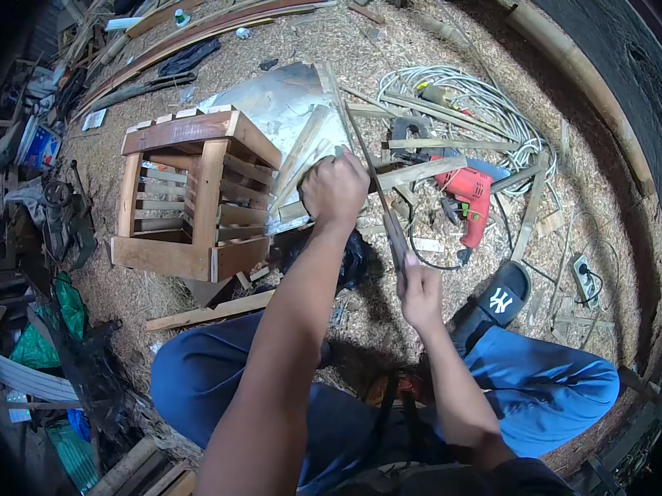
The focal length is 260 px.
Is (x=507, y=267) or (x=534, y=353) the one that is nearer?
(x=534, y=353)

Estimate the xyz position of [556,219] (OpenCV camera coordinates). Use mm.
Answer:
(606, -85, 486)

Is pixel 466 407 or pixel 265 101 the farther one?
pixel 265 101

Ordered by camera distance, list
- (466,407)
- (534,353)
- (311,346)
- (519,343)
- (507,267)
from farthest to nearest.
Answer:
1. (507,267)
2. (519,343)
3. (534,353)
4. (466,407)
5. (311,346)

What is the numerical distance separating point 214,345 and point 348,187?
0.889ft

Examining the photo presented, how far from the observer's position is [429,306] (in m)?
0.33

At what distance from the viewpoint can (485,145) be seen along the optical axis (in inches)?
19.70

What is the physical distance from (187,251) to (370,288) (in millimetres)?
443

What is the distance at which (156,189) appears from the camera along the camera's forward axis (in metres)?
0.33

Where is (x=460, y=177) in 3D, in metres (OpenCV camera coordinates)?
(0.275, -0.154, 0.481)

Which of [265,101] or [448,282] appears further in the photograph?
[448,282]

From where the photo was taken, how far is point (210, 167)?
0.24 m

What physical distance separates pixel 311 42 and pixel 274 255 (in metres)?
0.64

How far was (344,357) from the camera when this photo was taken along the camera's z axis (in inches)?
24.75

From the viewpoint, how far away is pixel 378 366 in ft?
1.97

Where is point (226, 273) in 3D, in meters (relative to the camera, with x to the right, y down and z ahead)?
(-0.116, 0.028, 0.267)

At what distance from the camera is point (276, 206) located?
42.1 centimetres

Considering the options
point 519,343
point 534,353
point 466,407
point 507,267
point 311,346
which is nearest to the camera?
point 311,346

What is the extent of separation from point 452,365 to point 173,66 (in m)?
1.19

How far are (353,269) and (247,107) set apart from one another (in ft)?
1.25

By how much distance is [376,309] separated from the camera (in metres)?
0.60

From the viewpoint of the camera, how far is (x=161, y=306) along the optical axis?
2.207 feet

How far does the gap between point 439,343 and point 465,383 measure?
79 mm
